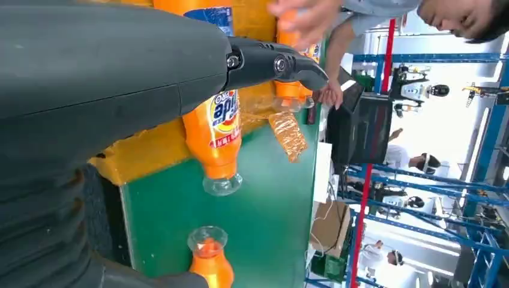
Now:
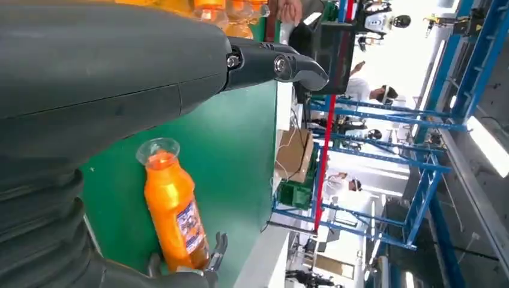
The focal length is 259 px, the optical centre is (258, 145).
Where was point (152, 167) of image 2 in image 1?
[199, 255]
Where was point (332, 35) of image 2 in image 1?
[368, 105]
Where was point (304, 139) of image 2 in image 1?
[340, 213]
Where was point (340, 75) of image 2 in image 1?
[378, 145]
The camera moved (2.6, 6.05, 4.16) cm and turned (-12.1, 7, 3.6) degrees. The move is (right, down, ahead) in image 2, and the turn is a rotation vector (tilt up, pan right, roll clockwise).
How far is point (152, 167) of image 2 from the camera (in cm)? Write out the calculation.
In image 1: (199, 255)
Lens distortion: small
Corrected for the turn = (199, 255) rotated by (12.1, -7, -3.6) degrees = (175, 202)
Disparity in y = 202 − 167 = 35 px
Pixels from centre = 202 − 145 = 57 px
Depth = (focal length × move down − pixels from centre × move ahead) / disparity = (259 × 6.05 − 57 × 4.16) / 35 = (1566.95 − 237.12) / 35 = 1329.83 / 35 = 38.0 cm
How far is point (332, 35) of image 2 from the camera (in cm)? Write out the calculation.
In image 1: (368, 105)
Lens distortion: small
Corrected for the turn = (368, 105) rotated by (12.1, -7, -3.6) degrees = (333, 43)
Disparity in y = 43 − 35 = 8 px, too small to triangulate
Depth ≈ 170.8 cm
